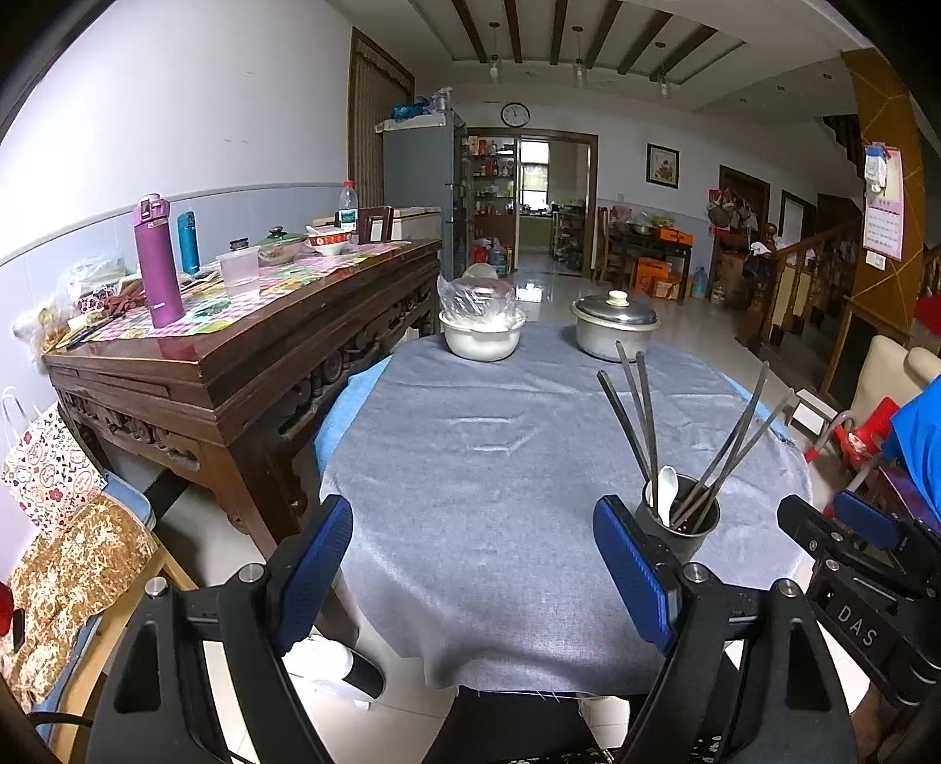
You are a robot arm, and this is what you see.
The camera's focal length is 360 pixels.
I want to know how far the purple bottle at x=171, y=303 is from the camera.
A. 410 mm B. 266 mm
A
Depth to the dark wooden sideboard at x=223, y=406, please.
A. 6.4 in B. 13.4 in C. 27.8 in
B
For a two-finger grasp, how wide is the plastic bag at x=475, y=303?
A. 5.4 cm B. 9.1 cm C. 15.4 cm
C
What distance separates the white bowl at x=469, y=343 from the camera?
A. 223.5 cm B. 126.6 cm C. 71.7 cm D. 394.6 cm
C
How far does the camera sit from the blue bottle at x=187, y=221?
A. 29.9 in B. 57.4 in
A
